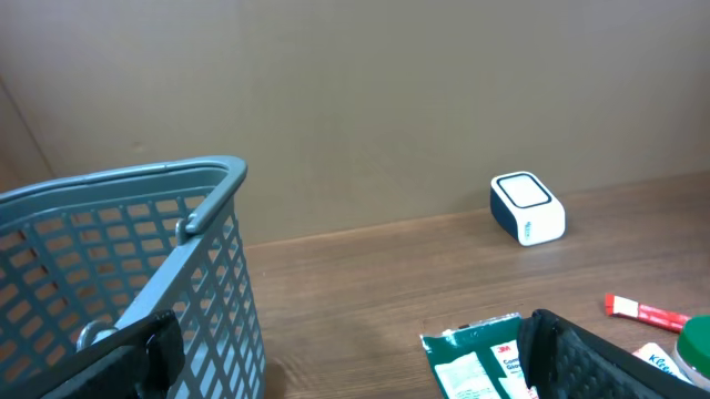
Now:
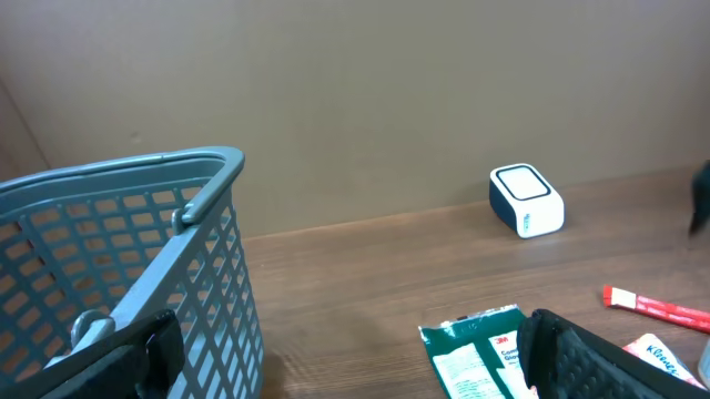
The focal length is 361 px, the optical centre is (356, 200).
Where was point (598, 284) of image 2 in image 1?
[600, 292]
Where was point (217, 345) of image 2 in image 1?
[220, 354]
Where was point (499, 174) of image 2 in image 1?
[500, 182]
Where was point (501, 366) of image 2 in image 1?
[504, 375]
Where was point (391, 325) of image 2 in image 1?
[392, 333]
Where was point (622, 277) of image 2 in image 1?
[625, 285]
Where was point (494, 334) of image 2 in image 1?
[496, 343]
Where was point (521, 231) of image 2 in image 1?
[523, 238]
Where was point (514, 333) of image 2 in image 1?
[515, 341]
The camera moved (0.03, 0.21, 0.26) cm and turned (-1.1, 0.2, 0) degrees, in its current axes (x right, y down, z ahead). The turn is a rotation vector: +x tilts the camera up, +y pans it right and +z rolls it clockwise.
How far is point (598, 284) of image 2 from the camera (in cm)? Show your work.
Match in image 1: (600, 292)
Lens distortion: small
With the camera's turn undone = (600, 292) rotated by (1.1, -0.2, 0) degrees = (597, 284)
Shift in x = 597 − 598 = -1 px, too small to triangulate
Depth ≈ 50.2 cm
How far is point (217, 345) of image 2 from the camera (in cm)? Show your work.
Match in image 1: (220, 354)
Lens distortion: small
With the camera's turn undone = (220, 354) rotated by (1.1, -0.2, 0) degrees = (220, 346)
Shift in x = 220 − 217 = 3 px, too small to triangulate
Depth ≈ 29.0 cm
